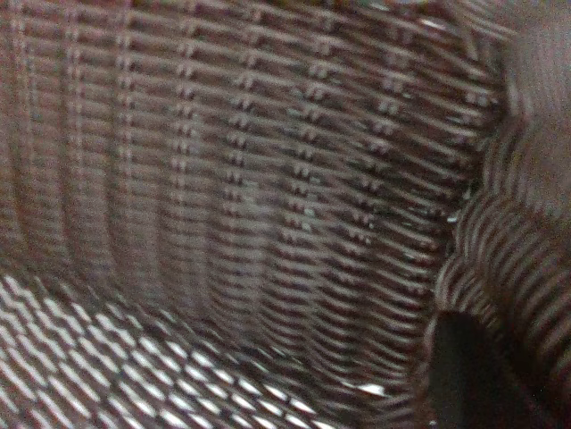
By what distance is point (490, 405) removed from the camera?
0.292 ft

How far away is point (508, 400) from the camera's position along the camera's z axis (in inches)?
3.55

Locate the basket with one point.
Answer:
(251, 179)

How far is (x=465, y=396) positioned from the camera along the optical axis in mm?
92
